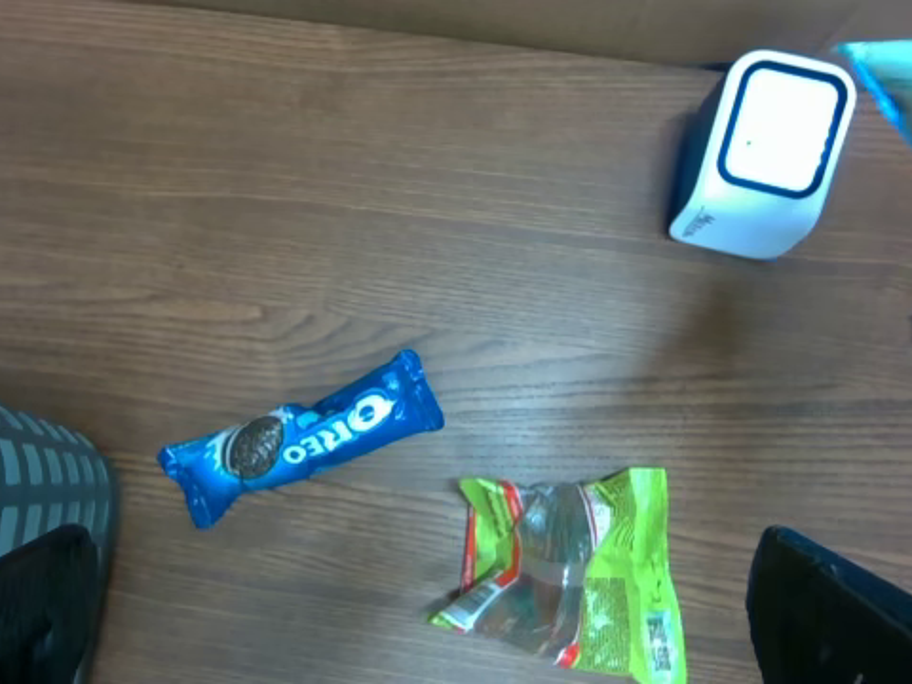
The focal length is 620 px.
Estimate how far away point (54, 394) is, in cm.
45.9
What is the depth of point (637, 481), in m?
0.442
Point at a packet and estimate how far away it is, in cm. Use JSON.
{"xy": [567, 595], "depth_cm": 38.6}
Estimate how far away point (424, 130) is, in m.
0.503
